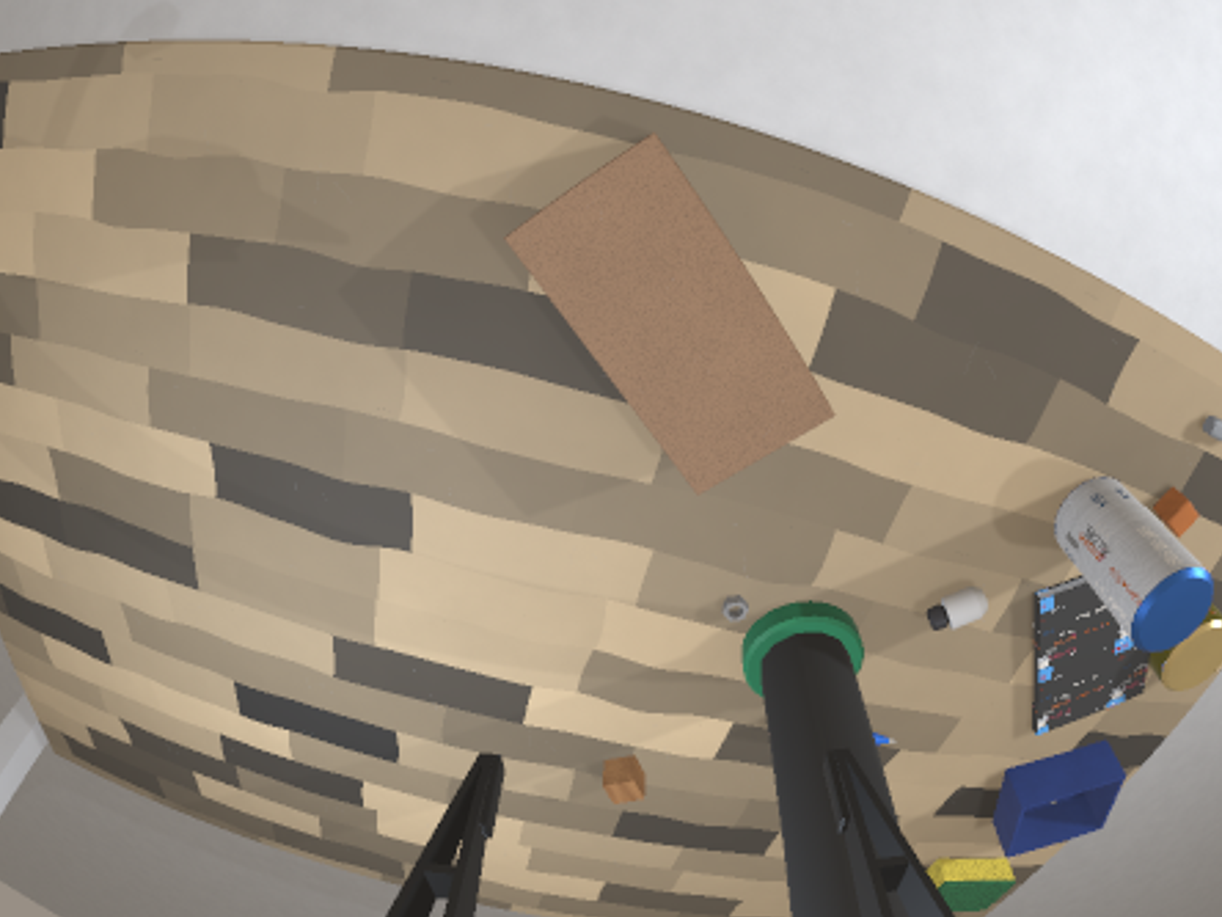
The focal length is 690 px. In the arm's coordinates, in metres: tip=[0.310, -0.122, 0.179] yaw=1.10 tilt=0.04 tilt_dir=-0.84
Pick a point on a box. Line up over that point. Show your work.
Box: pixel (672, 315)
Going straight down, the gripper lands at: (666, 344)
Gap right in the image ≈ 0.003 m
Gap up in the image ≈ 0.015 m
Image right, in the arm's axes = (cos(yaw), sin(yaw)) = (cos(1.10), sin(1.10)) = (0.454, 0.891)
Image up, in the arm's axes = (-sin(yaw), cos(yaw)) = (-0.891, 0.454)
Move = gap right · image right + gap up · image up = 0.003 · (0.454, 0.891) + 0.015 · (-0.891, 0.454) = (-0.012, 0.009) m
New position = tip + move = (0.310, -0.122) + (-0.012, 0.009) = (0.298, -0.113) m
Length of the move = √((-0.012)² + 0.009²) = 0.015 m
Lined up before moving (within 0.02 m)? 0.015 < 0.02, so yes
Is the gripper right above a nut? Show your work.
Nut: pixel (736, 615)
Going straight down, the gripper lands at: (666, 344)
Gap right in the image ≈ 0.048 m
Gap up in the image ≈ -0.206 m
Image right, in the arm's axes = (cos(yaw), sin(yaw)) = (cos(1.10), sin(1.10)) = (0.454, 0.891)
Image up, in the arm's axes = (-sin(yaw), cos(yaw)) = (-0.891, 0.454)
Move = gap right · image right + gap up · image up = 0.048 · (0.454, 0.891) + (-0.206) · (-0.891, 0.454) = (0.205, -0.051) m
New position = tip + move = (0.310, -0.122) + (0.205, -0.051) = (0.515, -0.173) m
Length of the move = √(0.205² + (-0.051)²) = 0.211 m
Lined up (within 0.02 m)? 0.211 ≥ 0.02, so no
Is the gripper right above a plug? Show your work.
Plug: pixel (959, 609)
Going straight down, the gripper lands at: (666, 344)
Gap right in the image ≈ 0.207 m
Gap up in the image ≈ -0.194 m
Image right, in the arm's axes = (cos(yaw), sin(yaw)) = (cos(1.10), sin(1.10)) = (0.454, 0.891)
Image up, in the arm's axes = (-sin(yaw), cos(yaw)) = (-0.891, 0.454)
Move = gap right · image right + gap up · image up = 0.207 · (0.454, 0.891) + (-0.194) · (-0.891, 0.454) = (0.267, 0.096) m
New position = tip + move = (0.310, -0.122) + (0.267, 0.096) = (0.577, -0.026) m
Length of the move = √(0.267² + 0.096²) = 0.284 m
Lined up (within 0.02 m)? 0.284 ≥ 0.02, so no
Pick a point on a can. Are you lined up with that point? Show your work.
Can: pixel (1135, 565)
Going straight down, the gripper lands at: (666, 344)
Gap right in the image ≈ 0.283 m
Gap up in the image ≈ -0.109 m
Image right, in the arm's axes = (cos(yaw), sin(yaw)) = (cos(1.10), sin(1.10)) = (0.454, 0.891)
Image up, in the arm's axes = (-sin(yaw), cos(yaw)) = (-0.891, 0.454)
Move = gap right · image right + gap up · image up = 0.283 · (0.454, 0.891) + (-0.109) · (-0.891, 0.454) = (0.226, 0.203) m
New position = tip + move = (0.310, -0.122) + (0.226, 0.203) = (0.536, 0.081) m
Length of the move = √(0.226² + 0.203²) = 0.304 m
Lined up (within 0.02 m)? 0.304 ≥ 0.02, so no
